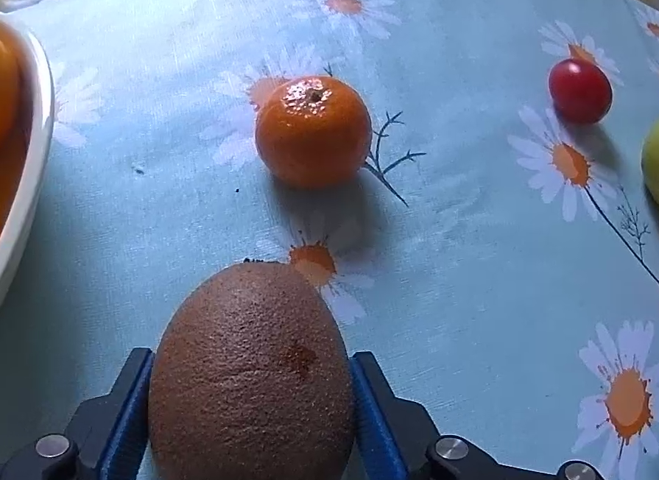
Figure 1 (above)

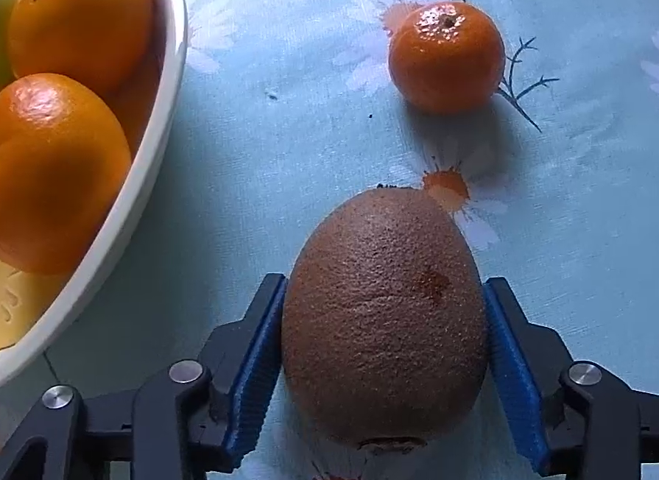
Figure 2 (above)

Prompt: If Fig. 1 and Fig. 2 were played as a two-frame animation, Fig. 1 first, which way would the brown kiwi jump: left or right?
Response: Right

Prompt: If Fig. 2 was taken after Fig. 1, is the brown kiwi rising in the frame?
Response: Yes

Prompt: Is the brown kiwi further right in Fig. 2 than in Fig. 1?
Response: Yes

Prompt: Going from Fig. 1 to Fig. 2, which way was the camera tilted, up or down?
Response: Down

